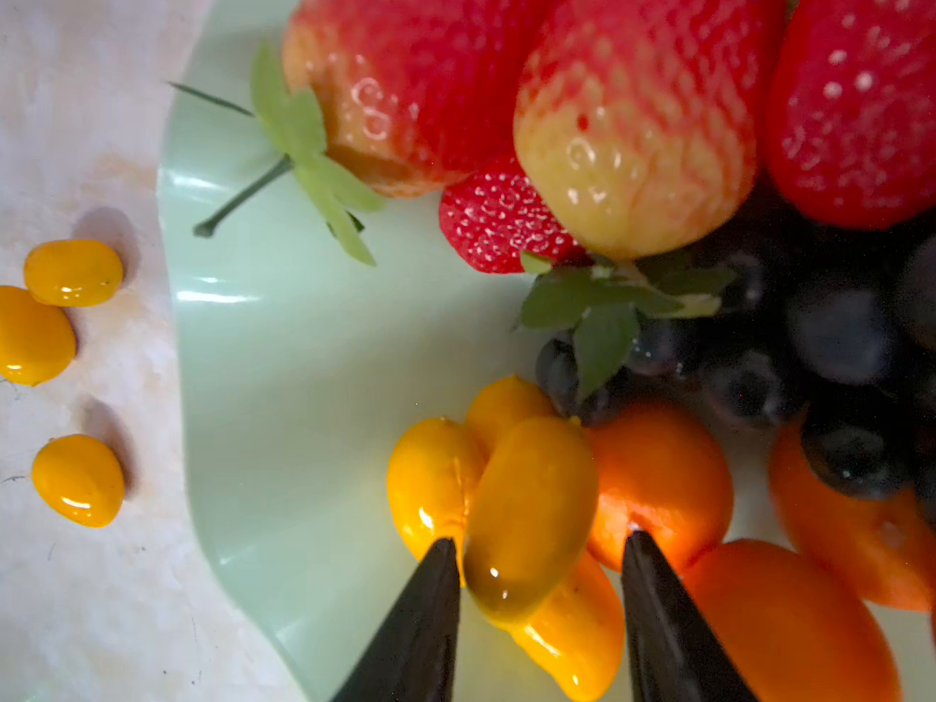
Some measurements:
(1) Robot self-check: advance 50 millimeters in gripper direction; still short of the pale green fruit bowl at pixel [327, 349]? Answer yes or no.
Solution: No.
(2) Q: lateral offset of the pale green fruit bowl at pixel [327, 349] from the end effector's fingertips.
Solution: Left by 51 millimeters.
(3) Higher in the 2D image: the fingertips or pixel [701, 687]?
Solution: The fingertips.
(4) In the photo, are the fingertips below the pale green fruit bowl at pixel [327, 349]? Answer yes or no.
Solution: Yes.
